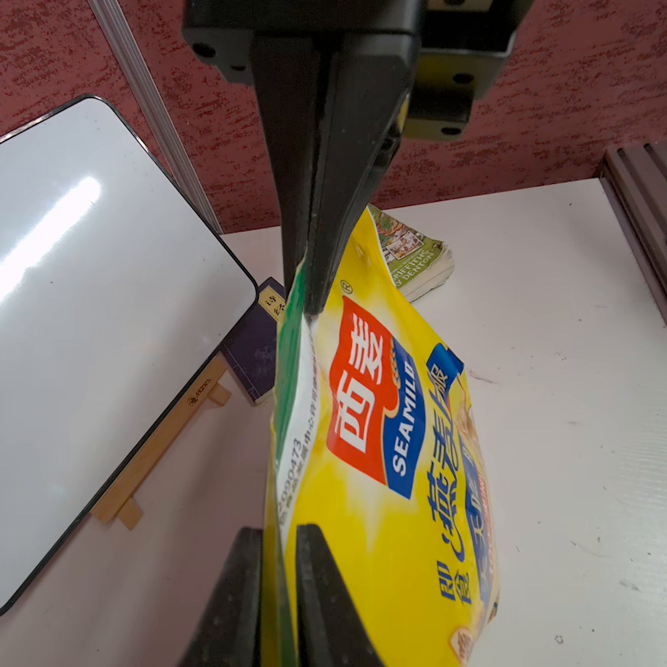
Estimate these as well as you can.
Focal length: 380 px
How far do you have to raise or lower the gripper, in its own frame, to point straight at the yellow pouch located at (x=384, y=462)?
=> down by 2.3 cm
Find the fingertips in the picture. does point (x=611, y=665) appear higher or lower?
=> lower
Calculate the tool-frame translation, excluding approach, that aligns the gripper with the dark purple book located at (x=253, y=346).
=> left by 3.5 cm, down by 15.9 cm
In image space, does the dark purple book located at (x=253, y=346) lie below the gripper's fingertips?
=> no
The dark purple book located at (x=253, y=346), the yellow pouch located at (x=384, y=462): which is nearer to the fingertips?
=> the yellow pouch
